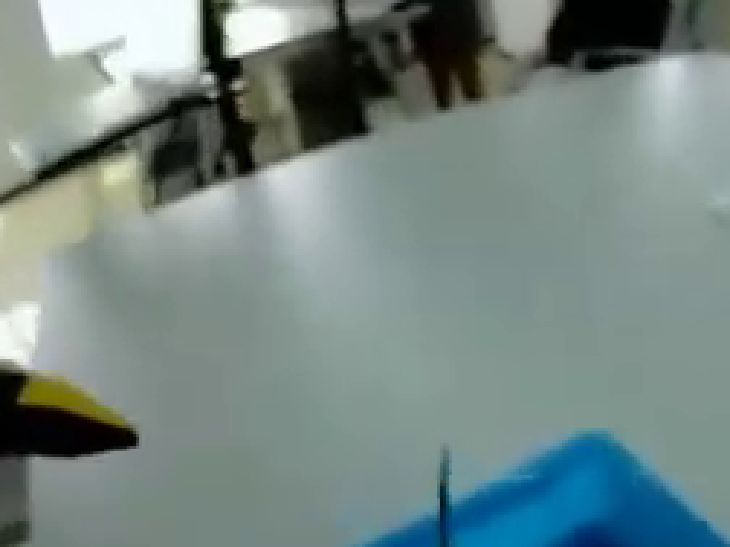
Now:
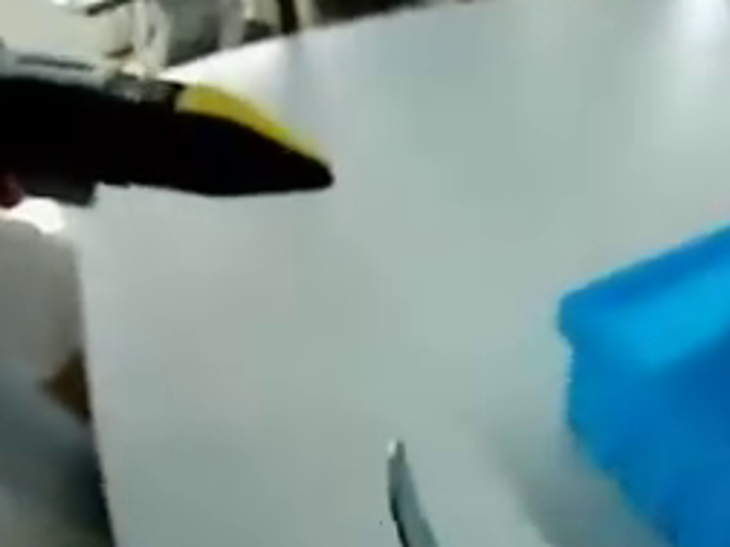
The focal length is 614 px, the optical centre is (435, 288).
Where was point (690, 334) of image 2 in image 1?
[504, 546]
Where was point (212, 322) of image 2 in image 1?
[125, 520]
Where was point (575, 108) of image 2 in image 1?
[471, 264]
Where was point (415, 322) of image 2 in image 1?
[278, 527]
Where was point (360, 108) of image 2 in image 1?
[272, 278]
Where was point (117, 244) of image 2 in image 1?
hidden
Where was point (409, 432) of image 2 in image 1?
out of view
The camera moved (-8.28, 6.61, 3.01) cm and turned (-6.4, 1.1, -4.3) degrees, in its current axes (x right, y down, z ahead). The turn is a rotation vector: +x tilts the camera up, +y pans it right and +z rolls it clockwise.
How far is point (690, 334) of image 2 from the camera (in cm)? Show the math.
Same point in image 1: (504, 546)
Lens distortion: too large to triangulate
Depth ≈ 22.5 cm
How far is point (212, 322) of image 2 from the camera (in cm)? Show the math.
Same point in image 1: (125, 520)
Lens distortion: too large to triangulate
Depth ≈ 27.1 cm
